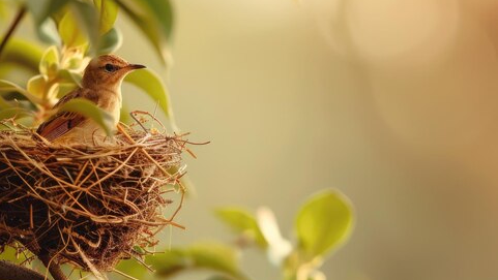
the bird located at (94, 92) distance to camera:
64.5 centimetres
